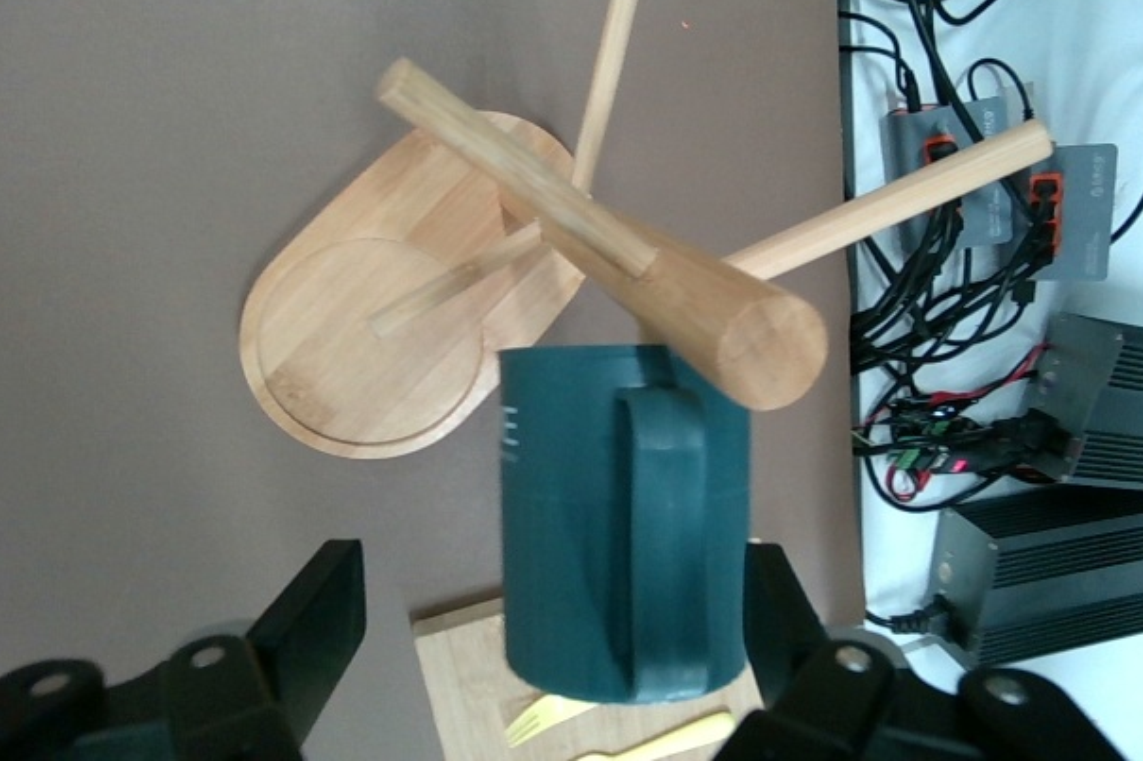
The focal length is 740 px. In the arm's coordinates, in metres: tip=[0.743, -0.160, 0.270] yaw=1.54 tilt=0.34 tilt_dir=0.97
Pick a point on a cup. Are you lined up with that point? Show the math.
Cup: pixel (620, 544)
Going straight down, the gripper lands at: (515, 497)
Offset right in the image ≈ 0.022 m
Offset up in the image ≈ -0.002 m
Image right, in the arm's axes = (cos(yaw), sin(yaw)) = (cos(1.54), sin(1.54)) = (0.031, 1.000)
Image up, in the arm's axes = (-sin(yaw), cos(yaw)) = (-1.000, 0.031)
Move = offset right · image right + offset up · image up = 0.022 · (0.031, 1.000) + (-0.002) · (-1.000, 0.031) = (0.003, 0.022) m
Goal = tip + move = (0.743, -0.160) + (0.003, 0.022) = (0.746, -0.138) m
Distance to move = √(0.003² + 0.022²) = 0.022 m
Lined up (within 0.02 m)? 0.022 ≥ 0.02, so no
